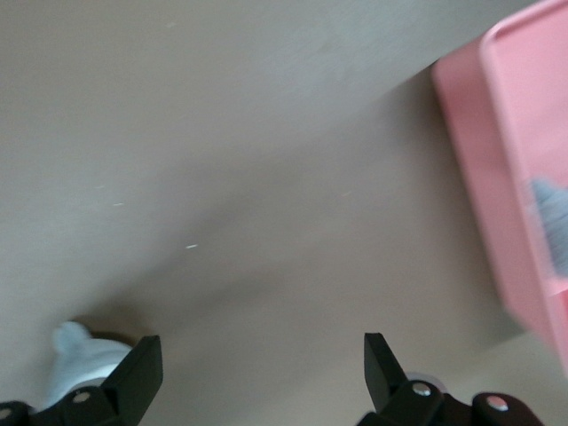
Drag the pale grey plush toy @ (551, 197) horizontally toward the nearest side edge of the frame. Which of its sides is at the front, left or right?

right

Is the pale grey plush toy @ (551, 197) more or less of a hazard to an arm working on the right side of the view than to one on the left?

more

